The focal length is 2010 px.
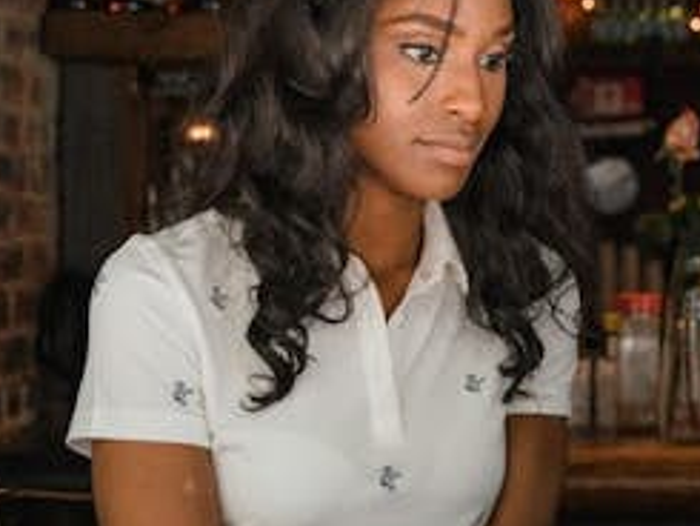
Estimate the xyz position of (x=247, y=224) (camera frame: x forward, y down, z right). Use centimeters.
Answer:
(214, -4, -11)

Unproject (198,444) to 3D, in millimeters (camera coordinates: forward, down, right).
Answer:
(1986, 178, -149)

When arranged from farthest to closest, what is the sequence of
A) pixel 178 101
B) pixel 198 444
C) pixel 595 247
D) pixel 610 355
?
pixel 178 101
pixel 610 355
pixel 595 247
pixel 198 444

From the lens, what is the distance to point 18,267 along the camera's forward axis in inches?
151

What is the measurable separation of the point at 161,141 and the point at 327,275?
284cm

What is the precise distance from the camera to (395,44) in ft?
6.87

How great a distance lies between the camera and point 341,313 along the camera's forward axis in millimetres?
2118

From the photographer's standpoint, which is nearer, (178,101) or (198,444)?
(198,444)

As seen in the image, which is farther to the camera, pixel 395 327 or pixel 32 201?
pixel 32 201

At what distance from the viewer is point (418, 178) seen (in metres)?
2.09

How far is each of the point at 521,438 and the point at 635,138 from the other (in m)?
7.16

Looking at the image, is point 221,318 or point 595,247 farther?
point 595,247

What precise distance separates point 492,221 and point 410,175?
0.26 m

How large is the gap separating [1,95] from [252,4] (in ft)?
5.24

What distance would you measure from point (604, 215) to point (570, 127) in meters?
6.32

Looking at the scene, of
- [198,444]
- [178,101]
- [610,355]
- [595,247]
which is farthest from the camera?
[178,101]

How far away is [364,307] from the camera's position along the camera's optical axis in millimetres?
2124

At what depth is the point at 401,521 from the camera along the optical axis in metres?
2.08

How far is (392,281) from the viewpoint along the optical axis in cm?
224

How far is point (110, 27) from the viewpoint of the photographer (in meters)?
4.00

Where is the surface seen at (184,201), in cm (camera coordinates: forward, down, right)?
(225, -7, -19)

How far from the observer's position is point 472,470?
84.5 inches

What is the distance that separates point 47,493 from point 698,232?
1.74m
